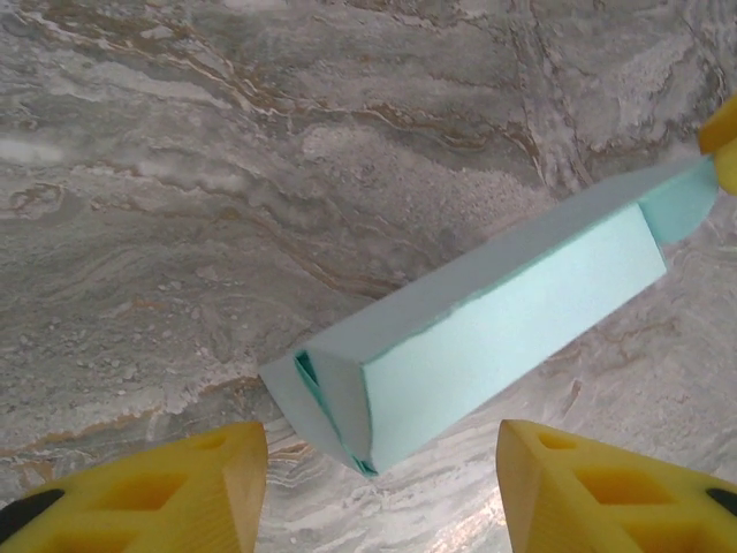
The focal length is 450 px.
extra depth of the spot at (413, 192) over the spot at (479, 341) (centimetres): 14.9
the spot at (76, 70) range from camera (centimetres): 23.3
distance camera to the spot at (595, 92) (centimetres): 35.4
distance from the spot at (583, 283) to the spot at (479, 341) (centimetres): 4.6
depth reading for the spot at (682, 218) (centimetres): 16.2
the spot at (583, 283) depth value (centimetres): 14.7
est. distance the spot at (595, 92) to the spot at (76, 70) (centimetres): 35.4
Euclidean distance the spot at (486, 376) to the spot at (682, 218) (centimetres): 9.8
